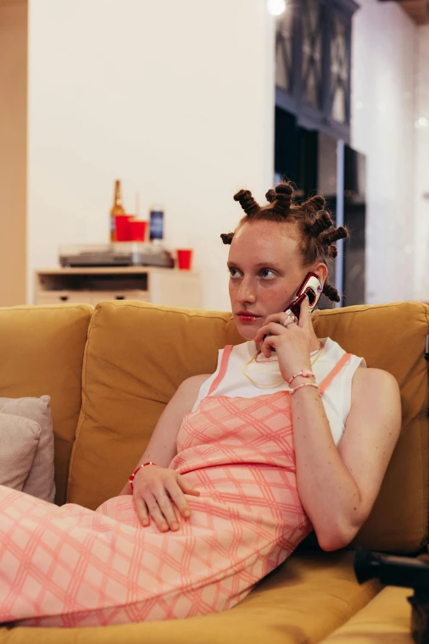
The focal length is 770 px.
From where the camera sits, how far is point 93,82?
14.8ft

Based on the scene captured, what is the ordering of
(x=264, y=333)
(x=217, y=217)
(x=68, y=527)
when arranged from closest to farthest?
(x=68, y=527)
(x=264, y=333)
(x=217, y=217)

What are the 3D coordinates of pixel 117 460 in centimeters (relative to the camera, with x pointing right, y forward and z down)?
(-23, 180, 32)

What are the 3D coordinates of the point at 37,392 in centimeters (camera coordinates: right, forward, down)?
(-44, 192, 18)

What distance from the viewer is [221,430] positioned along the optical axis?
1.47 meters

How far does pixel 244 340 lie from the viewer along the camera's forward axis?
1781mm

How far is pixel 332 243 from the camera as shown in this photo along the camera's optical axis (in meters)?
1.73

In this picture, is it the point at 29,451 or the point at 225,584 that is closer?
the point at 225,584

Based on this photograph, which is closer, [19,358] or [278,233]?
[278,233]

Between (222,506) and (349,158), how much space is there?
4404mm

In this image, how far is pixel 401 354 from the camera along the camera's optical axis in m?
1.62

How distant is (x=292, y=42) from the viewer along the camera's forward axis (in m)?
4.87

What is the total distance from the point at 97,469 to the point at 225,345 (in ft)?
1.37

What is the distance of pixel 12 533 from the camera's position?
4.12 ft

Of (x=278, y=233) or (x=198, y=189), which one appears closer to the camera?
(x=278, y=233)

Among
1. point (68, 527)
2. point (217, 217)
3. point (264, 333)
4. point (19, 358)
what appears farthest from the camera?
point (217, 217)

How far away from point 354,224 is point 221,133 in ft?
5.95

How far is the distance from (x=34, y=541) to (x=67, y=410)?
68 cm

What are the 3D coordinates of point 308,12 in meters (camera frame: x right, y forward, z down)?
(0.62, 5.08, -2.04)

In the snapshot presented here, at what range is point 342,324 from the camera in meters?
1.71

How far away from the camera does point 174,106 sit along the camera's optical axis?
4355mm

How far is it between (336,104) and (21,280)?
2.65 m

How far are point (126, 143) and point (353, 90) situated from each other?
7.68 ft
